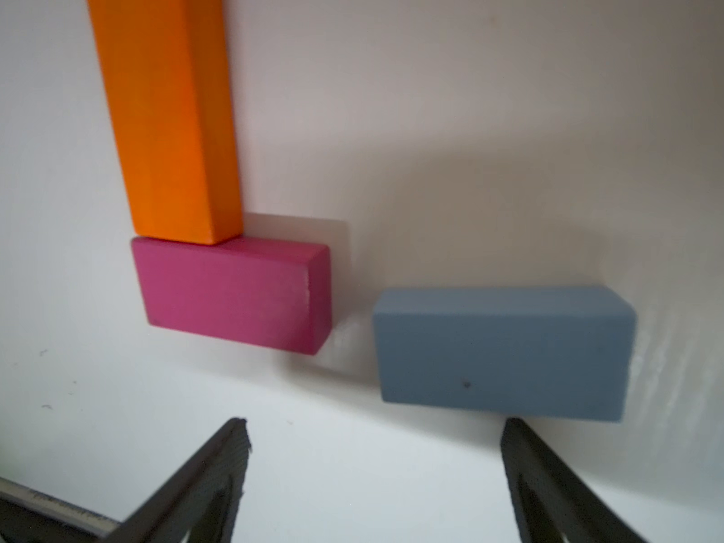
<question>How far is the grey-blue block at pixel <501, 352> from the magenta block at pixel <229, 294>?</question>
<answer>Approximately 78 mm</answer>
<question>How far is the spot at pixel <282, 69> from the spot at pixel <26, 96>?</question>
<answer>Approximately 93 mm</answer>
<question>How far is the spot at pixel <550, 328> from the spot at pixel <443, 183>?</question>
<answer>Approximately 42 mm</answer>
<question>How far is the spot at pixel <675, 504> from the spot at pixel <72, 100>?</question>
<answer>Approximately 224 mm</answer>
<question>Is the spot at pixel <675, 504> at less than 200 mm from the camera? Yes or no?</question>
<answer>Yes</answer>
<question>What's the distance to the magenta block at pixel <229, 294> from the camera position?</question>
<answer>Approximately 94 mm</answer>
